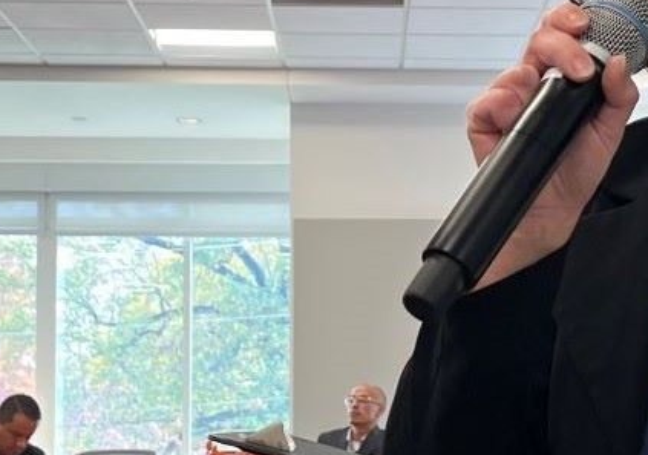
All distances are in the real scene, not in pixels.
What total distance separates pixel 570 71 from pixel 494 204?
124 mm

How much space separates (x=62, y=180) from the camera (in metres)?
14.8

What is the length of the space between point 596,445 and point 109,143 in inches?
537

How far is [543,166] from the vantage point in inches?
41.3

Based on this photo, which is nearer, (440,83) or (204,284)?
(440,83)

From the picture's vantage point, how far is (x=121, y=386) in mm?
14766

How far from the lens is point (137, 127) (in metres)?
13.7

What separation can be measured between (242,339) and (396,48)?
16.1ft

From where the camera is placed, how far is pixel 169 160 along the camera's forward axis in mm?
14498

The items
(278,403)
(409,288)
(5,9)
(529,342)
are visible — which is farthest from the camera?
(278,403)

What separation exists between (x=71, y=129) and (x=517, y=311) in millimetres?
12857

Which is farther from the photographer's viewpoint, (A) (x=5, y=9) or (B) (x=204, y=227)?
(B) (x=204, y=227)

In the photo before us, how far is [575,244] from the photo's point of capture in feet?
3.78

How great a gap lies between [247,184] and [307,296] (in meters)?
3.26

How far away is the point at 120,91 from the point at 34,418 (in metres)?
3.43

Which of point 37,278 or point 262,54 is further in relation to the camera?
point 37,278

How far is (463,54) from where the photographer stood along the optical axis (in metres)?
10.7

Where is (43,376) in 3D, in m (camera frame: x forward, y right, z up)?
(14.69, -2.52, -1.34)

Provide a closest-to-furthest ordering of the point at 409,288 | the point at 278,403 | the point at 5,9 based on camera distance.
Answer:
1. the point at 409,288
2. the point at 5,9
3. the point at 278,403

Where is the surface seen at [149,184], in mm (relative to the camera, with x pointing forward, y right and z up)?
(14779, -1591, 394)

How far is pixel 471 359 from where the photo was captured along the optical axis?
113cm

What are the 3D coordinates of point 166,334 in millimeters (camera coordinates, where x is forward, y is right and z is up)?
(14858, -1444, -987)

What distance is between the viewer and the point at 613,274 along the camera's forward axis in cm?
108
